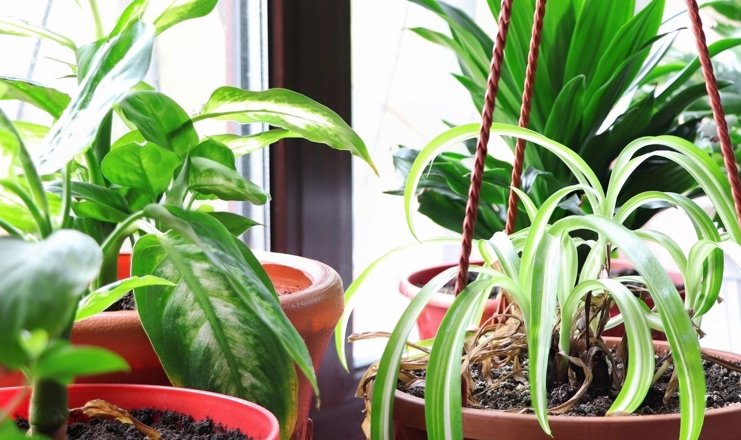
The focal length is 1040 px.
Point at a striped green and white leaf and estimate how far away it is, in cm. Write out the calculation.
Pixel: (209, 330)
Edges: (136, 243), (294, 423)
Apparent size = √((294 - 136)² + (423 - 243)²) = 240 px
Actual size ≈ 14.1 cm
Depth = focal length × actual size / apparent size = 1040 × 14.1 / 240 = 61.1 cm
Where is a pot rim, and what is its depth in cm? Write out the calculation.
Pixel: (296, 262)
Edges: (89, 318), (336, 271)
Apparent size = √((336 - 89)² + (318 - 271)²) = 251 px
Actual size ≈ 17.8 cm
Depth = focal length × actual size / apparent size = 1040 × 17.8 / 251 = 73.8 cm
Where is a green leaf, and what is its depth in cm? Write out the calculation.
Pixel: (238, 275)
Edges: (156, 204), (318, 391)
Apparent size = √((318 - 156)² + (391 - 204)²) = 247 px
Actual size ≈ 12.1 cm
Depth = focal length × actual size / apparent size = 1040 × 12.1 / 247 = 50.9 cm
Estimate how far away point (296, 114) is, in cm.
68.8
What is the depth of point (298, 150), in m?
1.000
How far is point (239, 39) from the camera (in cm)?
99.4
